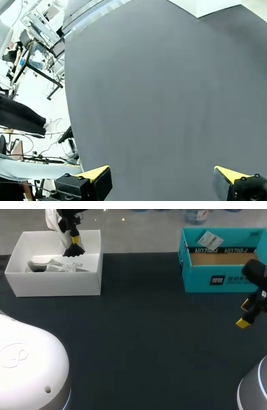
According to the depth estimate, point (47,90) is 215.6 cm from the camera.
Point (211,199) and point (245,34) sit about 59.4 cm from each other.
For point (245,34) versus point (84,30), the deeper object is point (84,30).
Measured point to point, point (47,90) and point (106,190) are 255.1 cm apart.
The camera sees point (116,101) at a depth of 48.6 cm.
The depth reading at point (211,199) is 25.8 cm.
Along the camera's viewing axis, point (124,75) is 51.6 cm out.
